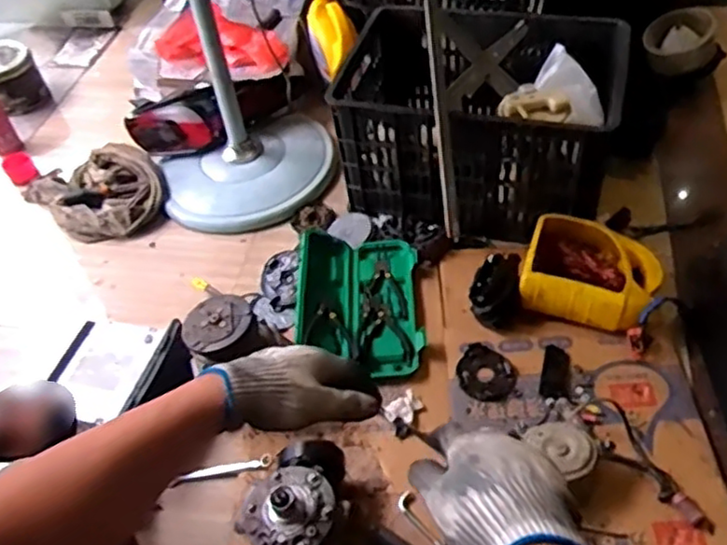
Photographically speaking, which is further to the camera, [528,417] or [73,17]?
[73,17]

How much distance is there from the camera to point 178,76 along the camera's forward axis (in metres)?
1.507

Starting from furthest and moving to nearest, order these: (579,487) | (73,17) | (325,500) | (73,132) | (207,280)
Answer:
(73,17) → (73,132) → (207,280) → (579,487) → (325,500)

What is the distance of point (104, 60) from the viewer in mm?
1766

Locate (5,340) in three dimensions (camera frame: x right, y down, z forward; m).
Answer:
(-0.658, 0.124, 1.262)

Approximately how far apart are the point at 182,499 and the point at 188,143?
0.787 metres

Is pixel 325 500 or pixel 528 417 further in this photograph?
pixel 528 417

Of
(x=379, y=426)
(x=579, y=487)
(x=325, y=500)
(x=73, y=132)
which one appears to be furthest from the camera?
(x=73, y=132)

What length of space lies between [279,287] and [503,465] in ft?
2.676

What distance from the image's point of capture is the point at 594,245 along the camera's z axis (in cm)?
119.5

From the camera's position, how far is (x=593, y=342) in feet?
3.620

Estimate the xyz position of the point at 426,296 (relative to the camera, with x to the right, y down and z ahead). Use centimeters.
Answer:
(11.1, 4.2, 120.0)

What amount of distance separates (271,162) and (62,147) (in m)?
0.551

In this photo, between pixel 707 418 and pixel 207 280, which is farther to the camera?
pixel 207 280

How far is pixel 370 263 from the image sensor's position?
1.240 metres

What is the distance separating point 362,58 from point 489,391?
659 mm

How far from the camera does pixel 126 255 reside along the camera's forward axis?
1348mm

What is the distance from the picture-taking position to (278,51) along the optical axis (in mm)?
1516

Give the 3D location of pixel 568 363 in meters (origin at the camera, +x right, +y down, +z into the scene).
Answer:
(0.325, 0.144, 1.073)

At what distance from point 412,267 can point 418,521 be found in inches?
17.90

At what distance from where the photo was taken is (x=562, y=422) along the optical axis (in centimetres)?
98.6

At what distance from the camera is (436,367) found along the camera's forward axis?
110.4 cm

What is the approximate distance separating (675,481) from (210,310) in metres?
0.693
